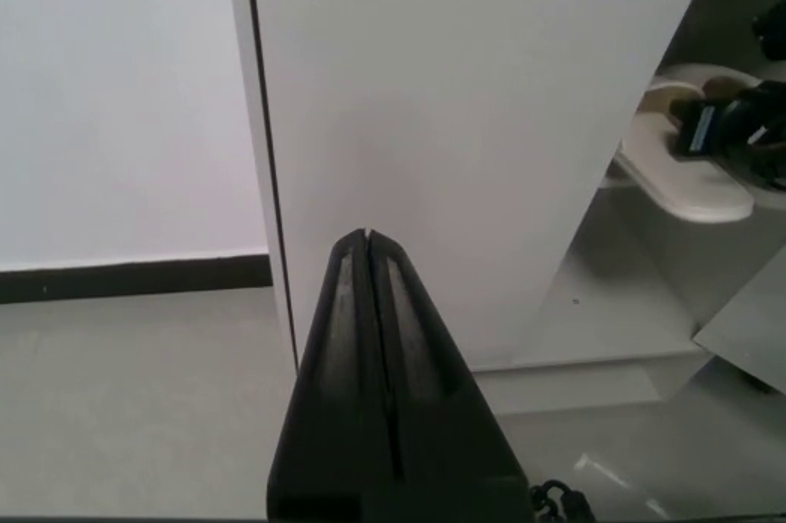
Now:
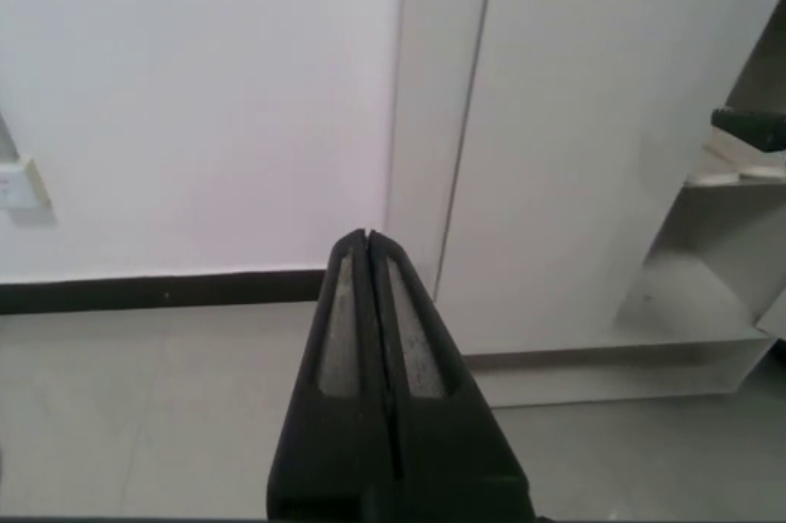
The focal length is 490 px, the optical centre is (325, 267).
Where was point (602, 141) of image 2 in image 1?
[467, 135]
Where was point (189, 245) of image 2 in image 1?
[49, 234]
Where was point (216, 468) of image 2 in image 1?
[70, 500]
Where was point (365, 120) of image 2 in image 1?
[226, 81]
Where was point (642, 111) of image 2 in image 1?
[525, 90]
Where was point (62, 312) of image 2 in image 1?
out of view
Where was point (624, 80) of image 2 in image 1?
[486, 43]
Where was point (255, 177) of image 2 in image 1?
[105, 155]
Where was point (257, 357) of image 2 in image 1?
[135, 362]
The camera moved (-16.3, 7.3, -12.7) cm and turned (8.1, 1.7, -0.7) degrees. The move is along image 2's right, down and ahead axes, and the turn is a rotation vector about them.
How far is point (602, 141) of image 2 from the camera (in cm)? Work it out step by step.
In image 1: (467, 135)
Lens distortion: small
With the camera's turn undone = (467, 135) rotated by (-8.1, -1.7, 0.7) degrees = (449, 209)
Shift in x = 449 - 602 = -153 px
Pixels from centre = 449 - 325 = 124 px
Depth = (focal length · move right - pixels from centre · move ahead) / shift = (490 · (-16.3) - 124 · (-12.7)) / (-153) = (-7987 - (-1574.8)) / (-153) = -6412.2 / (-153) = 41.9 cm
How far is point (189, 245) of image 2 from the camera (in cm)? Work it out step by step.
In image 1: (49, 234)
Lens distortion: small
With the camera's turn undone = (49, 234) rotated by (-8.1, -1.7, 0.7) degrees = (30, 300)
Shift in x = 30 - 189 = -159 px
Pixels from centre = 30 - 325 = -295 px
Depth = (focal length · move right - pixels from centre · move ahead) / shift = (490 · (-16.3) - (-295) · (-12.7)) / (-159) = (-7987 - 3746.5) / (-159) = -11733.5 / (-159) = 73.8 cm
